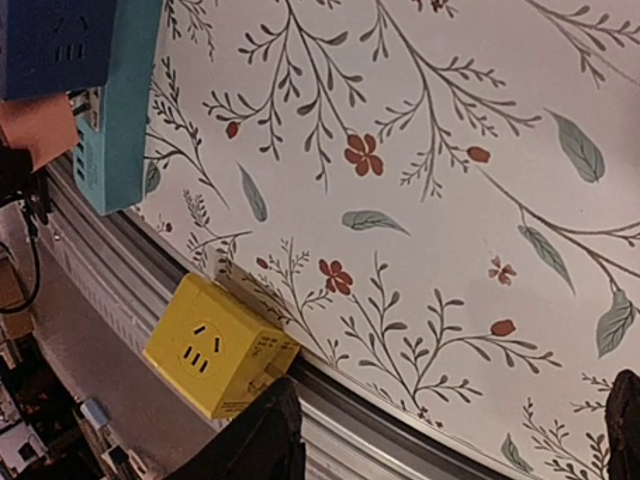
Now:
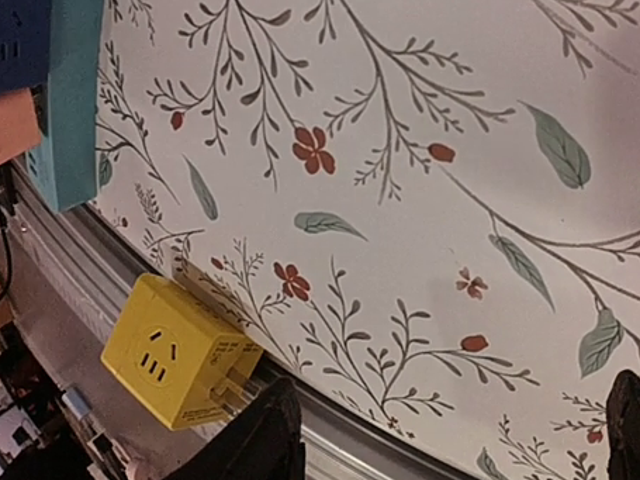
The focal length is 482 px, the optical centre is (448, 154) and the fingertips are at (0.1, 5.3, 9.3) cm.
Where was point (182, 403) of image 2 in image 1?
[222, 393]
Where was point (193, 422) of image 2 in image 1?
[229, 414]
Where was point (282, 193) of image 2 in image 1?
[331, 194]
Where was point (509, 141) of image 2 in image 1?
[536, 143]
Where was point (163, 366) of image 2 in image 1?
[205, 358]
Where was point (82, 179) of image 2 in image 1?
[129, 185]
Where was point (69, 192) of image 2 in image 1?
[116, 196]
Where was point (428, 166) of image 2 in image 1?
[466, 167]
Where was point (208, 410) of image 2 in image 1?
[245, 403]
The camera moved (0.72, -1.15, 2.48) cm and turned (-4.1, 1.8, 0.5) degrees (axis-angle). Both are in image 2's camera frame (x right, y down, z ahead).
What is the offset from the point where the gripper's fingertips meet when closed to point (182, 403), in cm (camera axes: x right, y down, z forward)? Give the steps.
In image 1: (222, 393)
Lens distortion: too large to triangulate
Depth by eye ≈ 18.1 cm
Right of the camera ≈ -12.5 cm
Down from the camera ≈ 11.7 cm
Offset = (right, down, depth) - fingertips = (-12.5, 11.7, 18.1) - (0.1, 5.3, 9.3) = (-12.6, 6.4, 8.8) cm
Is that point where the fingertips would close? no
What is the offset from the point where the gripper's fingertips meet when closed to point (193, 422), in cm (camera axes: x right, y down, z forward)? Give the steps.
In image 1: (229, 414)
Lens distortion: too large to triangulate
Depth by eye ≈ 19.5 cm
Right of the camera ≈ -13.0 cm
Down from the camera ≈ 13.7 cm
Offset = (right, down, depth) - fingertips = (-13.0, 13.7, 19.5) - (0.1, 5.3, 9.3) = (-13.1, 8.4, 10.2) cm
Is that point where the fingertips would close? no
